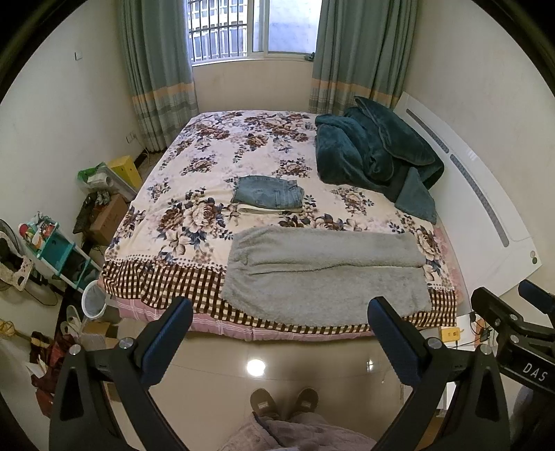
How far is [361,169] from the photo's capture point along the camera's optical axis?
103.8 centimetres

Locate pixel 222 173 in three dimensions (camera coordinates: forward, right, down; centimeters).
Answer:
(110.7, -29.1, -34.5)

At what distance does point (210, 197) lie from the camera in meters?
1.00

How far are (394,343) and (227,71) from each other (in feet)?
7.09

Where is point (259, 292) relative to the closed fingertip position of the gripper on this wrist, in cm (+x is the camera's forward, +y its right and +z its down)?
(58.9, -5.4, 15.4)

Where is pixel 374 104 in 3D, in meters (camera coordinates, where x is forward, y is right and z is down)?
(1.130, 0.669, -0.894)

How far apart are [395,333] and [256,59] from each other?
2089mm

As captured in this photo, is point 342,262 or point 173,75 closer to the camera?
point 342,262

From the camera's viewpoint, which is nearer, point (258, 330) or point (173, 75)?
point (258, 330)

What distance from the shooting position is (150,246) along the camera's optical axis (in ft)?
2.74

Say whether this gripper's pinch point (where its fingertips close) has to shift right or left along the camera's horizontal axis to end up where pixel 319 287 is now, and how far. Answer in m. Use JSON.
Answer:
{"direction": "right", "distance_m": 0.158}

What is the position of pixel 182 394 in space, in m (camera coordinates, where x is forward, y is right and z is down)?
(0.845, -0.502, 0.847)

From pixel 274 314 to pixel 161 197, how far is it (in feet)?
2.72

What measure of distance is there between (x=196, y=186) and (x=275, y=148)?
0.55 meters

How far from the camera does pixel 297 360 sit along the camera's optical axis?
100.3cm

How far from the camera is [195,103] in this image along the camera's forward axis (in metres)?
1.71

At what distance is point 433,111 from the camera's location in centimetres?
101.7

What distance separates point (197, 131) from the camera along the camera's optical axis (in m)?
1.42

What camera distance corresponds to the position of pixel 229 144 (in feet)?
4.21

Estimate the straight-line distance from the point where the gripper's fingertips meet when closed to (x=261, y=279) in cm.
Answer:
63.3

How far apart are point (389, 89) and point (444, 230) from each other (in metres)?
1.35

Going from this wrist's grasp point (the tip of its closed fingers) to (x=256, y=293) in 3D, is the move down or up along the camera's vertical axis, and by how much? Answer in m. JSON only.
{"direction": "down", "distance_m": 0.157}

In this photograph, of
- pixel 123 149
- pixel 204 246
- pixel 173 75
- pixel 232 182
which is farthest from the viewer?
pixel 123 149

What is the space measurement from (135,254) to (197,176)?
0.54 m

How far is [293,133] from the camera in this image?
1.36 meters

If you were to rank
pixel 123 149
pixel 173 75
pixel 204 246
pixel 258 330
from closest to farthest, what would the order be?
pixel 258 330, pixel 204 246, pixel 173 75, pixel 123 149
